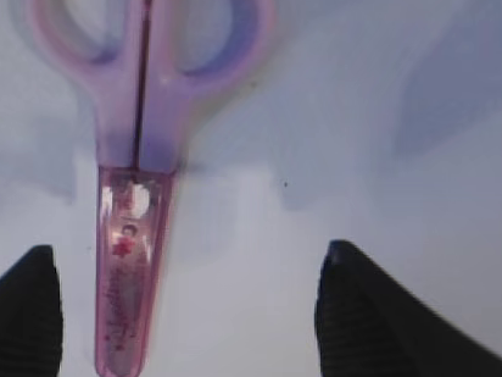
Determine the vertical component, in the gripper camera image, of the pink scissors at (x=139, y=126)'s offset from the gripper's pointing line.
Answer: Up by 1.7 cm
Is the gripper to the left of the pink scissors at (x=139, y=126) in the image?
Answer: No
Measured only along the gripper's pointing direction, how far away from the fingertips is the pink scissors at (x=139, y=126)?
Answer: 2.9 cm
